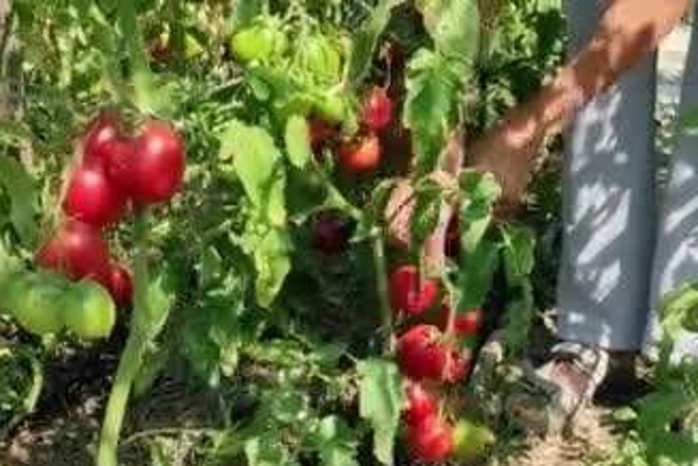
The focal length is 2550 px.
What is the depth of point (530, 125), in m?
2.331
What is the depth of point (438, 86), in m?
2.099
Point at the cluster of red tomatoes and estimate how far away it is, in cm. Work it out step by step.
Position in the image: (82, 238)
Edge pixels: (41, 334), (152, 120)
Size in the image = sqrt((152 - 41)^2 + (334 - 120)^2) = 241 px
Physical size: about 16.5 cm
Depth = focal length * physical size / size in the image = 2550 * 16.5 / 241 = 174.6 cm
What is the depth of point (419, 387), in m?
2.402
